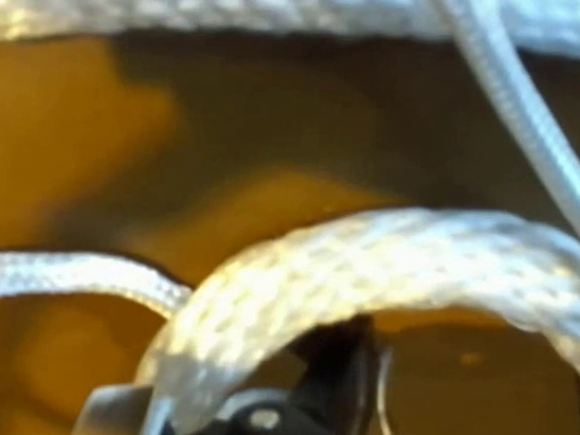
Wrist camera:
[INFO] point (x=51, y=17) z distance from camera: 0.13m
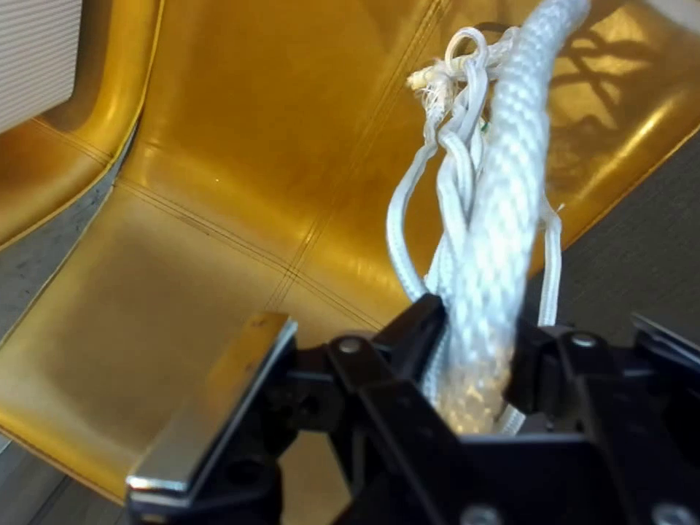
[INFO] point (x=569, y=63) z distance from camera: 0.42m
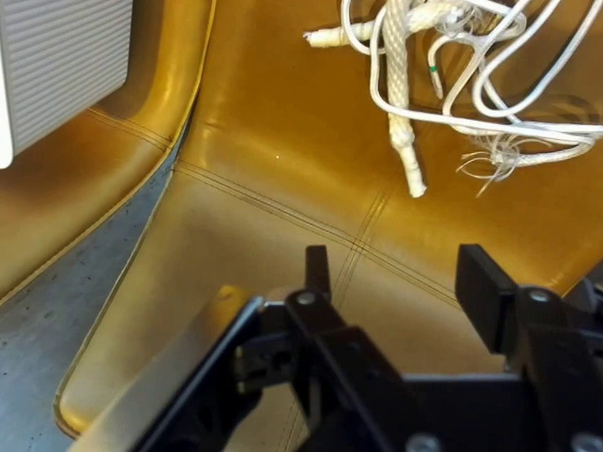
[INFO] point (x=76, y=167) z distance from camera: 0.42m
